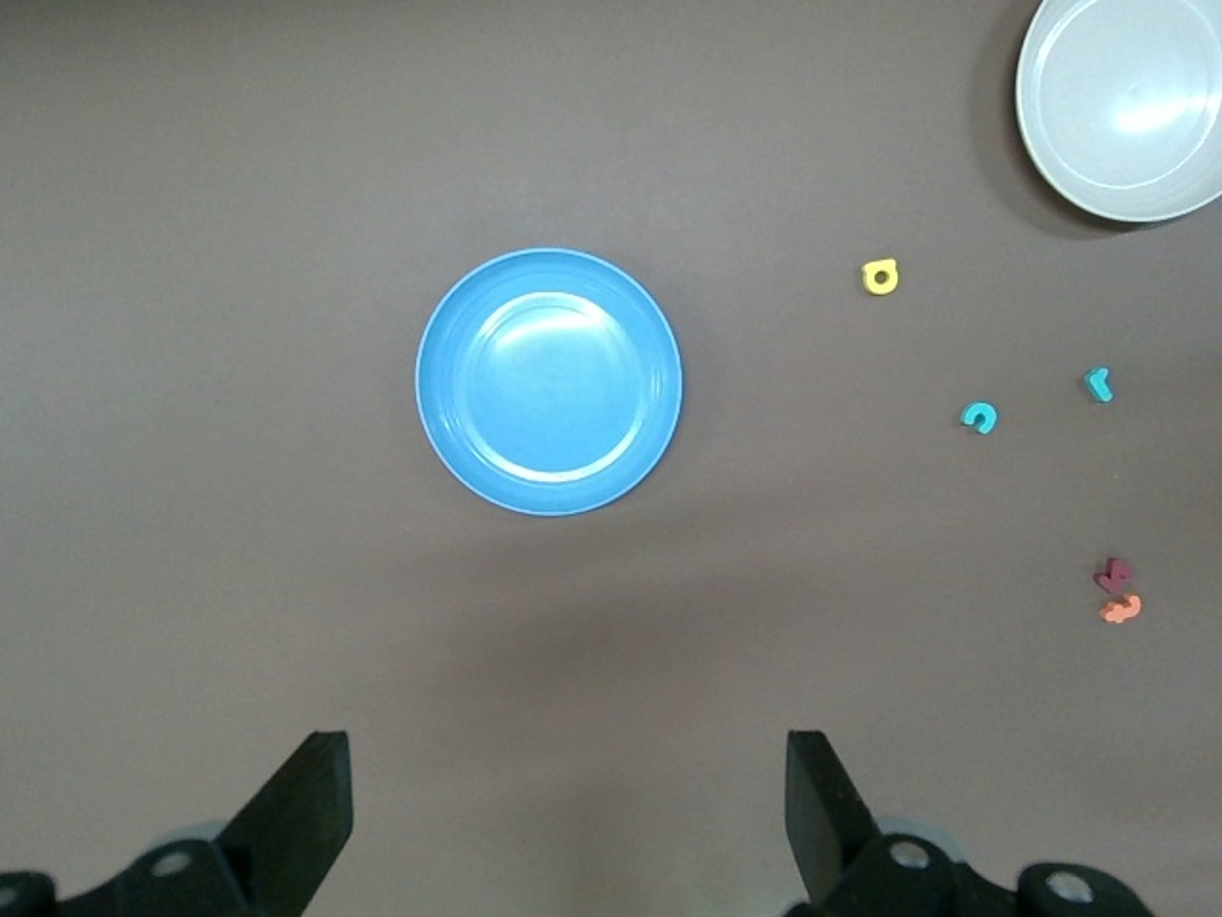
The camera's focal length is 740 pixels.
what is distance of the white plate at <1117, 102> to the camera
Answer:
About 21 inches from the camera.
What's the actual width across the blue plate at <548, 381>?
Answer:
I'd say 8 inches.
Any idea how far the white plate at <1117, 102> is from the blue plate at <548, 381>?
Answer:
19 inches or so.
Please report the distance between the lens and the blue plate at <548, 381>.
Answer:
About 22 inches from the camera.
